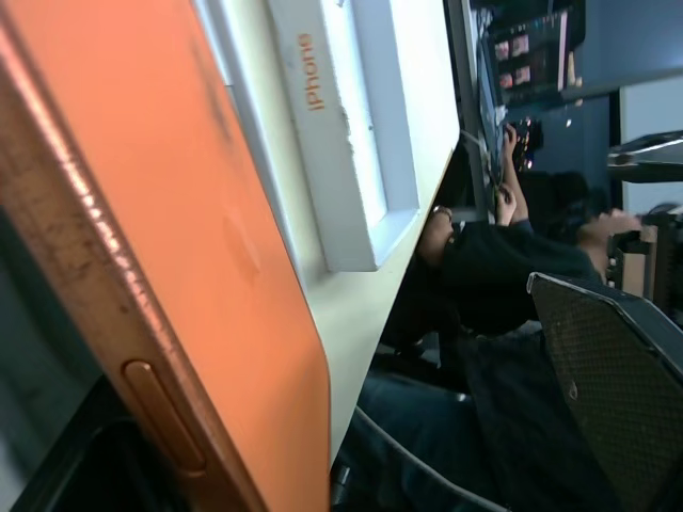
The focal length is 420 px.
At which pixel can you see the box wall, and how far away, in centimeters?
(330,138), 19.8 centimeters

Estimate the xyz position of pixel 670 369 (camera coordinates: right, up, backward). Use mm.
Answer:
(47, -16, -59)

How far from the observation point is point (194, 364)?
0.061 m

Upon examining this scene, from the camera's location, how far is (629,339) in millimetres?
66

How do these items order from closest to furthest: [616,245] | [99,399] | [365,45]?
[99,399]
[616,245]
[365,45]

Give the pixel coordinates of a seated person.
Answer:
(503, 277)

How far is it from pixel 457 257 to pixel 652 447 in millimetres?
865

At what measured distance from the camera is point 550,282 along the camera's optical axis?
0.093 m

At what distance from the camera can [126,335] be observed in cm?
5.4

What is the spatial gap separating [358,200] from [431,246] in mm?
741

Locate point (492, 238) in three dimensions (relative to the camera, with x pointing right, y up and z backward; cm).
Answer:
(32.9, 4.2, -91.2)

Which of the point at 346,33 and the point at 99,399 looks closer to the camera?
the point at 99,399

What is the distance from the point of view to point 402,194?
0.984 feet

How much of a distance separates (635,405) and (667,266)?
14.1 cm

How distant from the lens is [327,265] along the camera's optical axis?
0.739 feet

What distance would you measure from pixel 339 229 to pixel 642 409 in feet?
0.537

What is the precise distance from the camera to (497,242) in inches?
35.50

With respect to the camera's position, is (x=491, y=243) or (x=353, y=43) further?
(x=491, y=243)

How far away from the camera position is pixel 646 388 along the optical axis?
62mm
